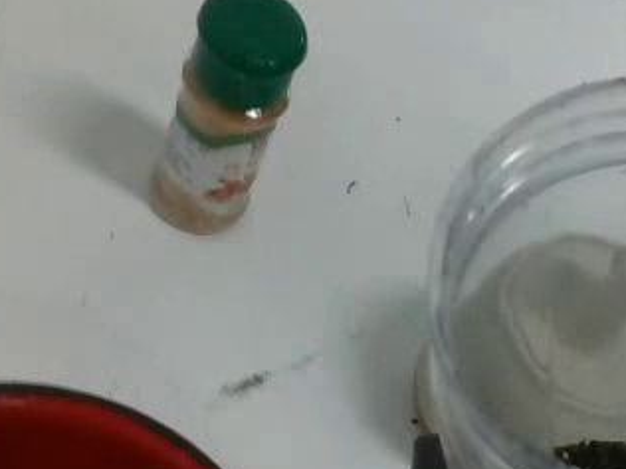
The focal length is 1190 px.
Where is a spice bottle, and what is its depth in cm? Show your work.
Location: (254, 42)
Edges: (179, 96), (274, 123)
Size in the image = sqrt((274 - 179)^2 + (123 - 96)^2) = 99 px
True size ≈ 3.3 cm
Depth = focal length * true size / size in the image = 1190 * 3.3 / 99 = 39.7 cm
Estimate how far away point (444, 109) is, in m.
0.539
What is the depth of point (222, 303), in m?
0.450
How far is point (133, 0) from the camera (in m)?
0.502
